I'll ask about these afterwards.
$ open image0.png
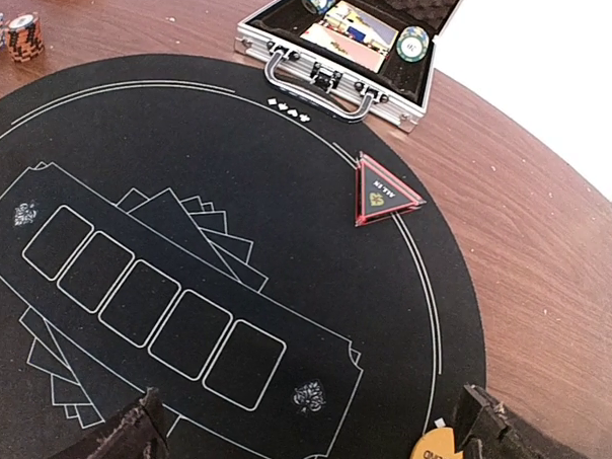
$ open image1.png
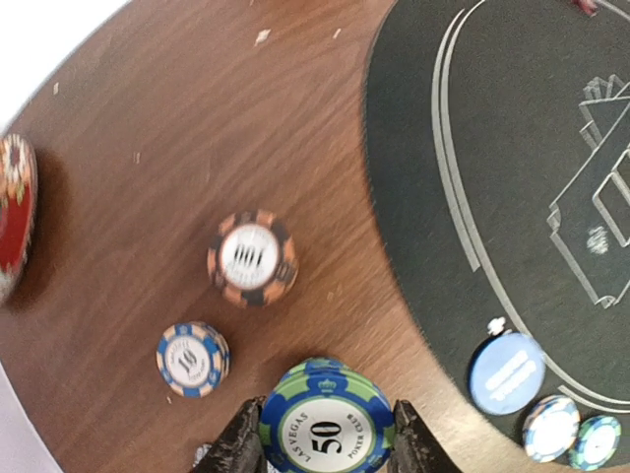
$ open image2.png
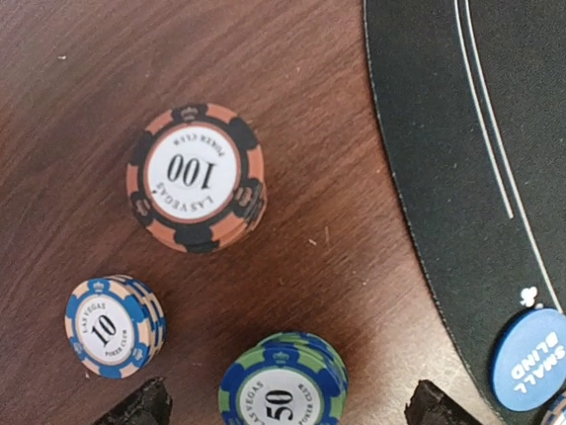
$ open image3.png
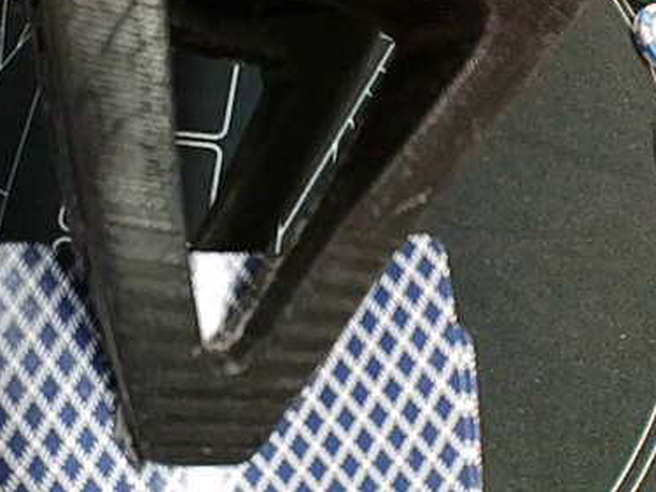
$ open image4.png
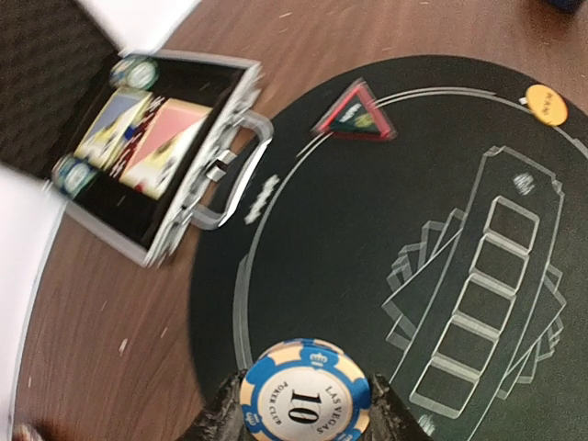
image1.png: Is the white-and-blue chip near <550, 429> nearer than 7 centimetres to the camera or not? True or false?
false

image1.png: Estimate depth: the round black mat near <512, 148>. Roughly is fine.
18 centimetres

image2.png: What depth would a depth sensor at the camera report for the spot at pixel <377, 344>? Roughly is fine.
12 centimetres

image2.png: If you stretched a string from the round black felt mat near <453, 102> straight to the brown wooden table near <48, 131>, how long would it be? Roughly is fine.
19 centimetres

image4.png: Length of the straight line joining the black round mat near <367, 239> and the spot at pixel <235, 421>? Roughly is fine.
19 centimetres

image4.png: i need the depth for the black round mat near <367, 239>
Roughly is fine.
24 centimetres

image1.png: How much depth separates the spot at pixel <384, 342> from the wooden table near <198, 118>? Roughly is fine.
3 centimetres

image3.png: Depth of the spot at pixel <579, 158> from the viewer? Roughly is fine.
19 centimetres

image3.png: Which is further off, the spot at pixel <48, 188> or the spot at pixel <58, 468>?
the spot at pixel <48, 188>

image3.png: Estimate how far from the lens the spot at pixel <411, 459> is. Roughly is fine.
7 centimetres

